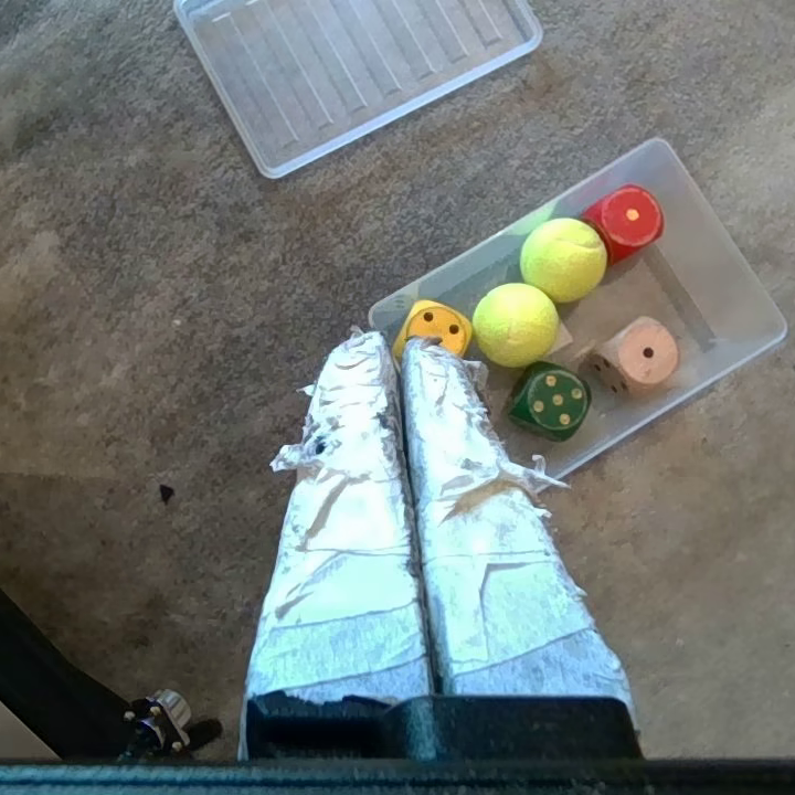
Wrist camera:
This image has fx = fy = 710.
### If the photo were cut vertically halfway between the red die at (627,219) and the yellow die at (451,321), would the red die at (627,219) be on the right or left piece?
Right.

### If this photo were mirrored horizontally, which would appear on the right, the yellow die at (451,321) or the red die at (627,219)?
The yellow die.

